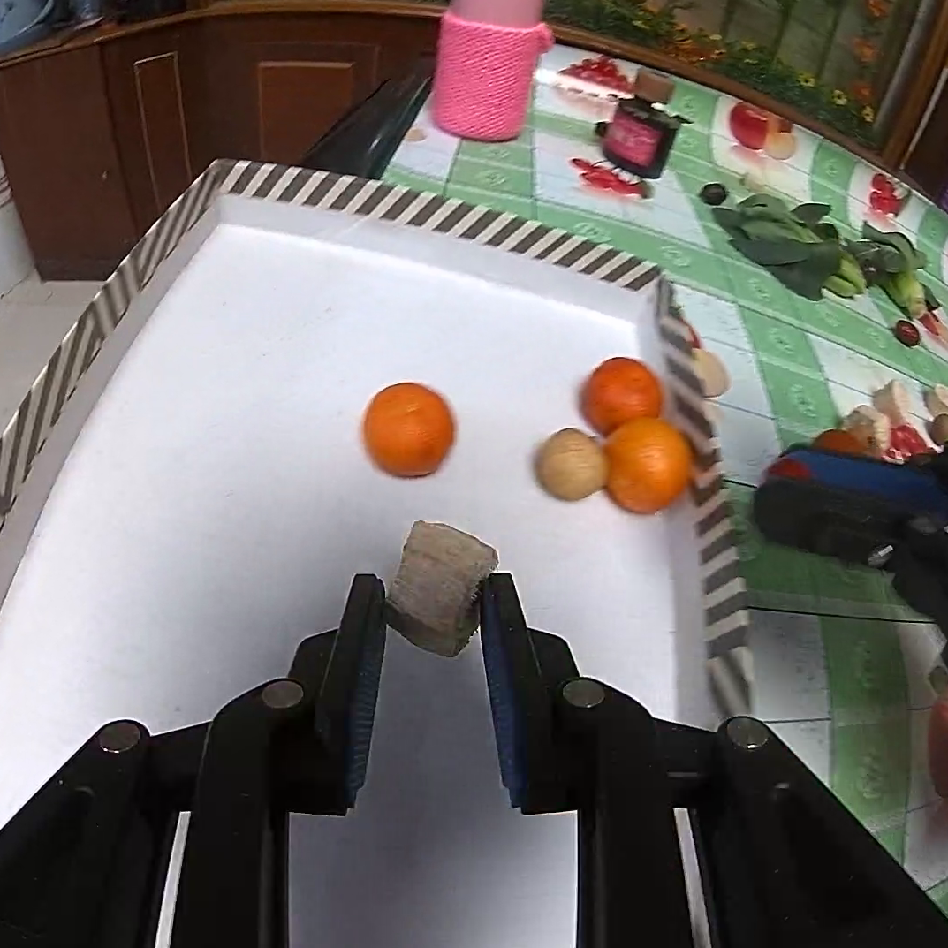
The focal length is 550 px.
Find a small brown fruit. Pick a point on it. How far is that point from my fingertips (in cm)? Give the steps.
Where the fingertips would meet: pixel (429, 590), depth ≈ 13.1 cm
Small brown fruit: pixel (572, 469), depth ≈ 17.7 cm
Forward = object depth - fingertip depth = 17.7 - 13.1 = 4.6 cm
Right of the fingertips ≈ 4.7 cm
Down from the fingertips ≈ -2.8 cm
Distance = √(forward² + right² + down²) = √(4.6² + 4.7² + (-2.8)²) = 7.1 cm
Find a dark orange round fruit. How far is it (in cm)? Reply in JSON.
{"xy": [621, 390], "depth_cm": 19.6}
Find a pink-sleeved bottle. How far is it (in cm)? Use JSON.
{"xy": [493, 38], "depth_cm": 30.3}
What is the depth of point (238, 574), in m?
0.152
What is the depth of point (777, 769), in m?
0.054
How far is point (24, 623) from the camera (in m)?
0.124
